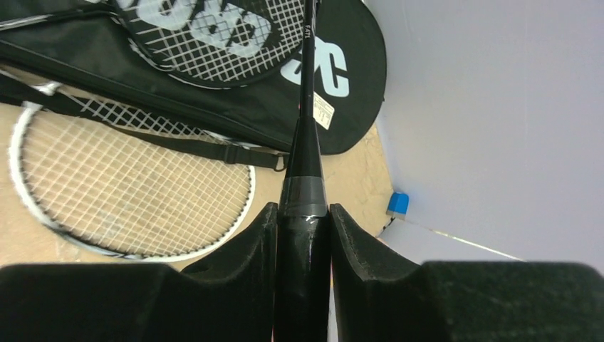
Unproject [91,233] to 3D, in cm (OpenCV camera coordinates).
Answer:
(-21.3, 5.6, 30.2)

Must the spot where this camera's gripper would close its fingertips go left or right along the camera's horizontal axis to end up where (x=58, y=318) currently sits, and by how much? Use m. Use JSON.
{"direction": "left", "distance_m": 0.023}

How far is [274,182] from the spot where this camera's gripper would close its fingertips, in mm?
292

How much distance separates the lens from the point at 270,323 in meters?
0.107

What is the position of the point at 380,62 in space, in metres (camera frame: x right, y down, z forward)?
(0.111, -0.174, 0.472)

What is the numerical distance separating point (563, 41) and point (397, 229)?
1.526 feet

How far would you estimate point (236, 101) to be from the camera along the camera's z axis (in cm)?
34.4

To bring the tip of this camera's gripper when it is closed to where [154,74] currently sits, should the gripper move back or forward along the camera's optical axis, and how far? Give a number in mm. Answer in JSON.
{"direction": "forward", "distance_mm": 139}

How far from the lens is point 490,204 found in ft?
1.700

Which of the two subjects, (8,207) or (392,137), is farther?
(392,137)

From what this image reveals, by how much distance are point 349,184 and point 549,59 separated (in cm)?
32.2

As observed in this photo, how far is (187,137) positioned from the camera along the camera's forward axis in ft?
1.106

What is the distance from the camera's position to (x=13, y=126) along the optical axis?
9.85 inches

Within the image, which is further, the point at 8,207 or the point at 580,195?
the point at 580,195

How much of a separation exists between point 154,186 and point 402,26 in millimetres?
388

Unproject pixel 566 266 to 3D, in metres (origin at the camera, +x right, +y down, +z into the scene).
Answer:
(0.029, 0.010, 0.034)

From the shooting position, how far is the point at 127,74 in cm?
27.6

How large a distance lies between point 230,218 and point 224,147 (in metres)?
0.095

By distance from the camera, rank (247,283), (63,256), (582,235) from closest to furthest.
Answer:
1. (247,283)
2. (63,256)
3. (582,235)

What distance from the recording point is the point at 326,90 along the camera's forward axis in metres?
0.432

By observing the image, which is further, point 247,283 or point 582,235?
point 582,235

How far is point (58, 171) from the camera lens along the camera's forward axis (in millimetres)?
275

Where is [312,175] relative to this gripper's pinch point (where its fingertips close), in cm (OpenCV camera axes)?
(0.4, -1.5, -1.5)

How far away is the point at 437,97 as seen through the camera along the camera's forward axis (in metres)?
0.466

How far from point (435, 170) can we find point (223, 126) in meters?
0.393

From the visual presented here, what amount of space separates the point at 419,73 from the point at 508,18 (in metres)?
0.134

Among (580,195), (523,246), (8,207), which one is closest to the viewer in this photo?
(8,207)
